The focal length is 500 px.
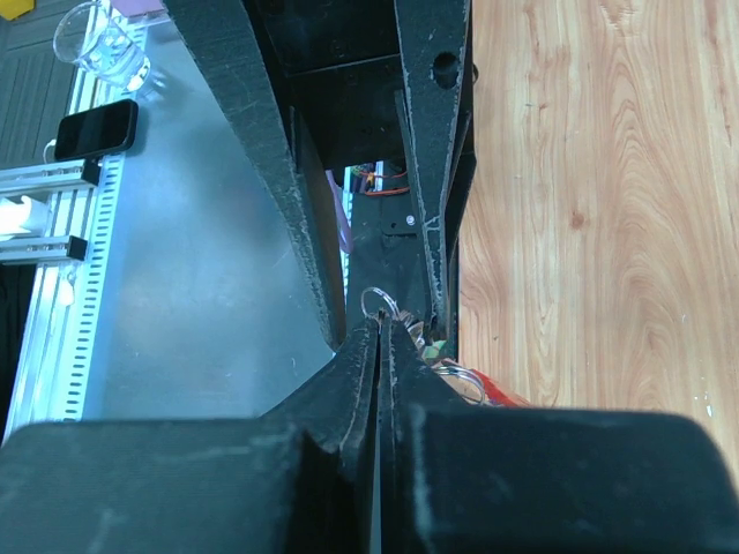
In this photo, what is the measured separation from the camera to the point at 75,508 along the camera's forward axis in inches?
1.23

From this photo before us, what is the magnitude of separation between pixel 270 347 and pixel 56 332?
0.332 meters

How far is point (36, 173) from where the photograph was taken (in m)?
0.729

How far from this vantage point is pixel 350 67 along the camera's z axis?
0.158 meters

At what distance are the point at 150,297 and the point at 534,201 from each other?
0.473 m

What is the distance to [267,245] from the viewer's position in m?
0.588

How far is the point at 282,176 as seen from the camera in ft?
0.475

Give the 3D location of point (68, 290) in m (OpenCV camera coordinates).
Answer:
(-0.410, 0.018, 0.679)

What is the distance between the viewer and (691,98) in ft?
1.529

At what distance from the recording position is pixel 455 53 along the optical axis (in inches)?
5.10

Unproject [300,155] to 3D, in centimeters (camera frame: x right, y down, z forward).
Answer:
(-2.0, -3.6, 14.7)

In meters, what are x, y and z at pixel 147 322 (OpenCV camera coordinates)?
(-0.277, 0.057, 0.622)

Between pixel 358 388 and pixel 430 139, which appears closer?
pixel 358 388

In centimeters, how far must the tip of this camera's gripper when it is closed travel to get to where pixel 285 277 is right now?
43.0

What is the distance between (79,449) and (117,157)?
0.773 m

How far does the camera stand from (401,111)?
14.5cm

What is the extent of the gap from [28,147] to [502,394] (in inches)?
94.80

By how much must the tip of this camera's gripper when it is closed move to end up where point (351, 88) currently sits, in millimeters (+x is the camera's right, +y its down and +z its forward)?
(-3, -80, 16)

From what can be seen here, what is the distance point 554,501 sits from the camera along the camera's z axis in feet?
0.100

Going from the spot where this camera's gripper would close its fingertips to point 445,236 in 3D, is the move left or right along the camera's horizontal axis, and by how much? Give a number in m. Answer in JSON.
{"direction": "right", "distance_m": 0.027}

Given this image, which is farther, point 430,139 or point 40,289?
point 40,289

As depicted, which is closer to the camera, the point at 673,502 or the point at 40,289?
the point at 673,502

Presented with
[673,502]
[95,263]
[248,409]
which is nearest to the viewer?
[673,502]

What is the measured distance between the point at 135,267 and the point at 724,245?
657 mm

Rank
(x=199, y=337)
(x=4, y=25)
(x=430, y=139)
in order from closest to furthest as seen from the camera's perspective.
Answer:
(x=430, y=139) → (x=199, y=337) → (x=4, y=25)

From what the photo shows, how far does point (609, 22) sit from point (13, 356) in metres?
0.999

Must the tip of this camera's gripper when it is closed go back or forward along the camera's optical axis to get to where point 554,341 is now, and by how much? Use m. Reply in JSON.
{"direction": "forward", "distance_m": 0.310}
